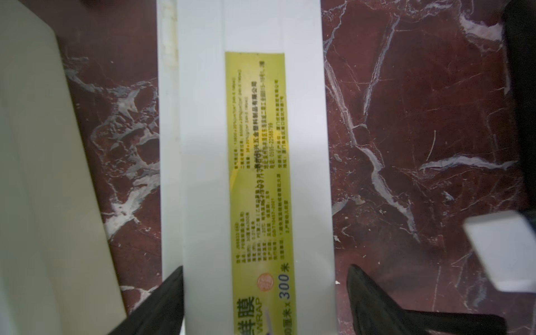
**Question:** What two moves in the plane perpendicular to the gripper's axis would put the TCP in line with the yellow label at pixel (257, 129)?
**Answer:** left: 5 millimetres, up: 61 millimetres

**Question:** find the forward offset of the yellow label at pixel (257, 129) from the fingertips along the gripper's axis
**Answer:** 29 millimetres

